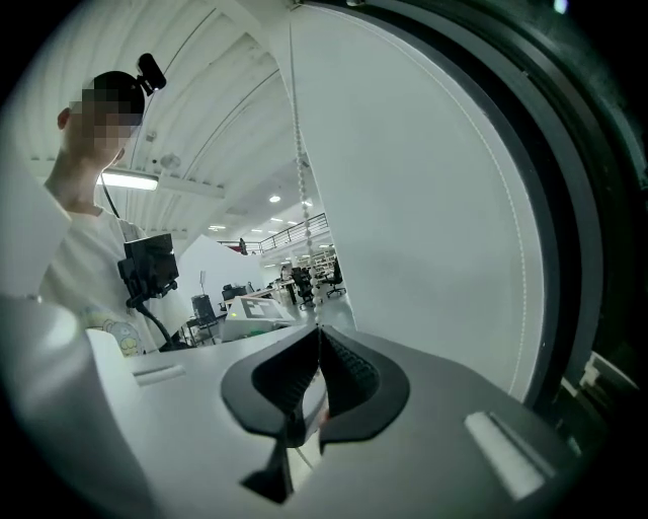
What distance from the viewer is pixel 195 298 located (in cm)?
332.6

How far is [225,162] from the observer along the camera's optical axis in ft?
5.193

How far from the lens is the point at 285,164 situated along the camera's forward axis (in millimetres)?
1622

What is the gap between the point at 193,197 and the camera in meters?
1.911

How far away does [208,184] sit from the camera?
5.911 feet

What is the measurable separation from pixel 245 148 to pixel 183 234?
8.609 feet

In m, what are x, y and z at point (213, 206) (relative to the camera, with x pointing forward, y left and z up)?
(2.162, 1.807, 0.787)

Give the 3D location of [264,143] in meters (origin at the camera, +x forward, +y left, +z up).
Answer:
(1.518, 0.680, 1.306)

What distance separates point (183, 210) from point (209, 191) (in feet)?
2.861

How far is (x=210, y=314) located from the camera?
11.378ft

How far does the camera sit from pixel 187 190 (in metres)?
1.549

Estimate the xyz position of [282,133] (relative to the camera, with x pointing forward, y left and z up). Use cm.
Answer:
(145.1, 44.7, 137.3)

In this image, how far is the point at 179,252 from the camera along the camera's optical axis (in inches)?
124.06

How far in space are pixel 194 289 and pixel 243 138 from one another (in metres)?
4.070

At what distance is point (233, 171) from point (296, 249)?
2.983 metres

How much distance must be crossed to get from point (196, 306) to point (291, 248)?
10.114ft

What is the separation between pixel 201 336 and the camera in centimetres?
279.0
